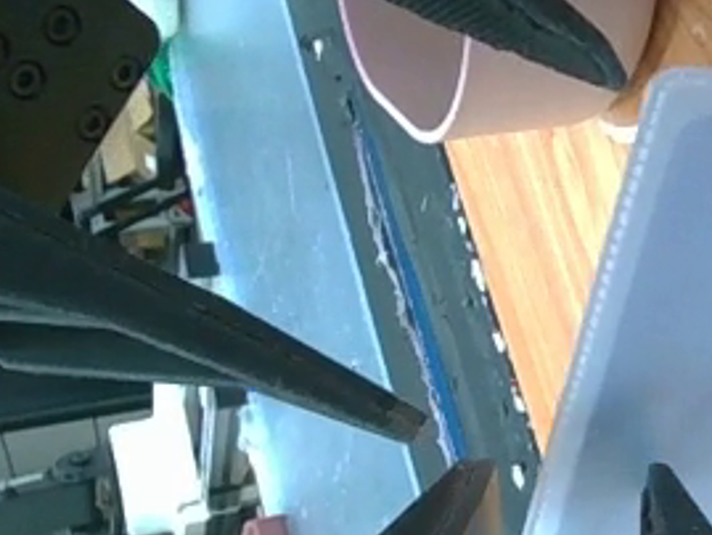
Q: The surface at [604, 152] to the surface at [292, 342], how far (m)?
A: 0.136
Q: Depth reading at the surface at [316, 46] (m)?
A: 0.500
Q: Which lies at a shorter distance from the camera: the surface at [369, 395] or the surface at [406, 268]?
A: surface at [369, 395]
